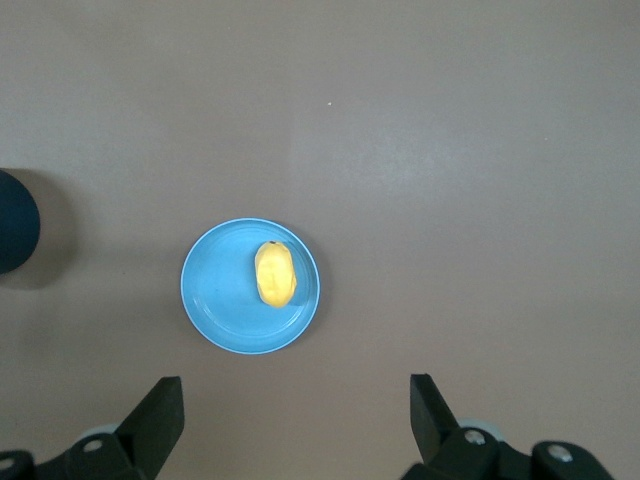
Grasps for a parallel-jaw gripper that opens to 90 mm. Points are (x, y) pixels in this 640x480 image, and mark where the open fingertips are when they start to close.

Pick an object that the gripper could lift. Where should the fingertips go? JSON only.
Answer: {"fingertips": [[251, 275], [303, 271]]}

